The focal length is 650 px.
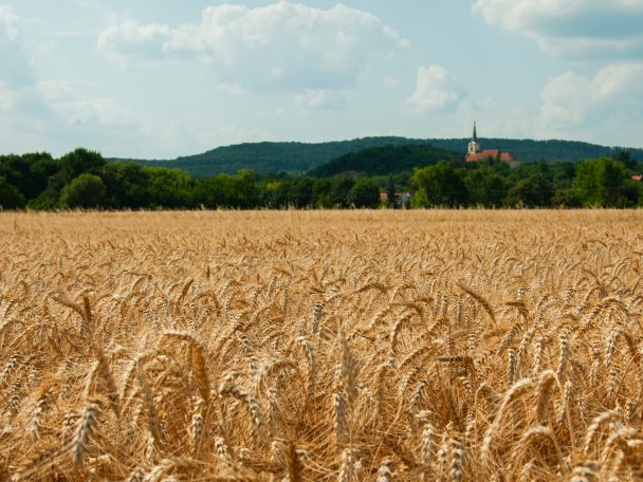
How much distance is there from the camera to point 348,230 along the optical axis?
15081 mm

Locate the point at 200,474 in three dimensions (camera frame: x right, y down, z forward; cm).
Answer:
(-37, 71, 197)

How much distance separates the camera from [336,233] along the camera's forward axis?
14442 mm

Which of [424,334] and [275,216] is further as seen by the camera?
[275,216]

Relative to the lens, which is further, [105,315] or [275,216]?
[275,216]

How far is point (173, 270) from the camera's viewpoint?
285 inches

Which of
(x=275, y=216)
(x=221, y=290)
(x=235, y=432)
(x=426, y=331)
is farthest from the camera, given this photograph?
(x=275, y=216)

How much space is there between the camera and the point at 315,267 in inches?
254

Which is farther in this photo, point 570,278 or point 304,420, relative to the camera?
point 570,278

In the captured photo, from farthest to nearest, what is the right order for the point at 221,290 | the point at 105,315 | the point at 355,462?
1. the point at 221,290
2. the point at 105,315
3. the point at 355,462

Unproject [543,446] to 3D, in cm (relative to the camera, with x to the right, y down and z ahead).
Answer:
(91, 84, 262)

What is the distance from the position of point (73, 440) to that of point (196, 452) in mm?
502

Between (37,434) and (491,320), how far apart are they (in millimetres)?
2652

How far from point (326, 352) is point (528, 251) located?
672cm

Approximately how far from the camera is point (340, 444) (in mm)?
2077

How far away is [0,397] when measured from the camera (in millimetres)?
2933

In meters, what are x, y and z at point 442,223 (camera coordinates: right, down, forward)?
(3.77, -0.54, 20.03)

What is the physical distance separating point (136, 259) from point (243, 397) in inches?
260

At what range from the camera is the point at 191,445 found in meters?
2.26

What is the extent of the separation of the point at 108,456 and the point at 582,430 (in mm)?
1908

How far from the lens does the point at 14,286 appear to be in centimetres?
594

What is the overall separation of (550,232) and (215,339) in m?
11.5

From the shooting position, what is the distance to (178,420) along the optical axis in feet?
9.14
